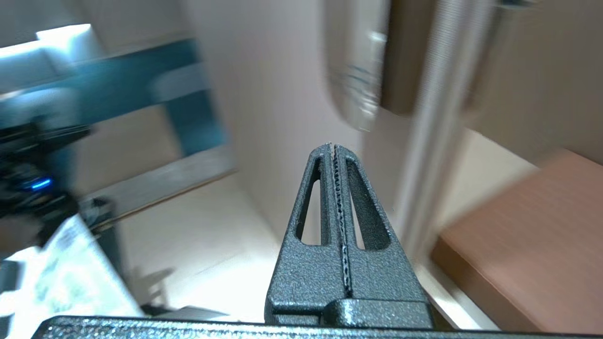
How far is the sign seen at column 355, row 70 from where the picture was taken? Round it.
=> 0.25 m
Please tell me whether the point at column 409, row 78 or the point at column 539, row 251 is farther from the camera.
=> The point at column 539, row 251
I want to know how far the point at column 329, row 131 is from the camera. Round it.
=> 0.46 m
